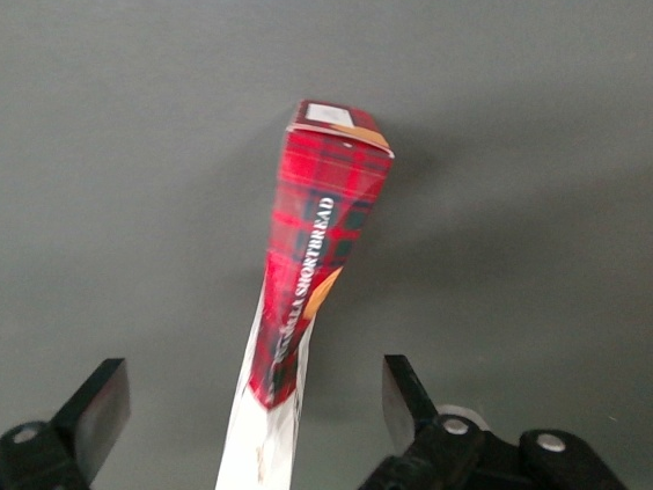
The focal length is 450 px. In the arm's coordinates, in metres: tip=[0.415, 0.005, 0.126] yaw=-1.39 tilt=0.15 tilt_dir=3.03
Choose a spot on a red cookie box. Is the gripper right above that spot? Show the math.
Red cookie box: at (323, 213)
Where the gripper would land: (258, 325)
Error right in the picture ~ 0.026 m
Error up in the picture ~ 0.051 m
Picture right, in the arm's axes = (cos(yaw), sin(yaw)) = (cos(-1.39), sin(-1.39)) = (0.180, -0.984)
Picture up, in the arm's axes = (-sin(yaw), cos(yaw)) = (0.984, 0.180)
Move = error right * picture right + error up * picture up = 0.026 * (0.180, -0.984) + 0.051 * (0.984, 0.180) = (0.055, -0.016) m
Target = tip + move = (0.415, 0.005) + (0.055, -0.016) = (0.470, -0.011) m
Distance to move = sqrt(0.055**2 + (-0.016)**2) = 0.057 m
Lined up (within 0.02 m)? 0.057 >= 0.02, so no
